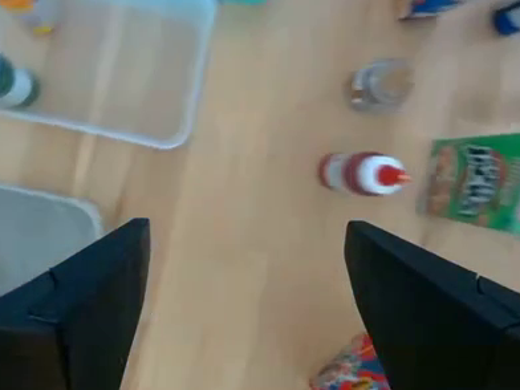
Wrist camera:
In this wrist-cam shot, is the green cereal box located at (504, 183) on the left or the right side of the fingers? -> right
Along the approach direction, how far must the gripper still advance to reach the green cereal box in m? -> Roughly 0.187 m.
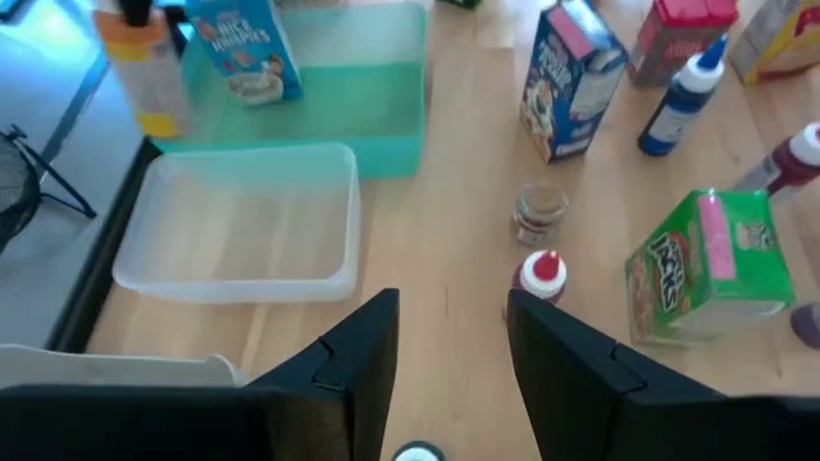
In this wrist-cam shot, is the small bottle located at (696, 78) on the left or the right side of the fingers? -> right
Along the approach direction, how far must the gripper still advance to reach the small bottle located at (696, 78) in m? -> Roughly 0.257 m.
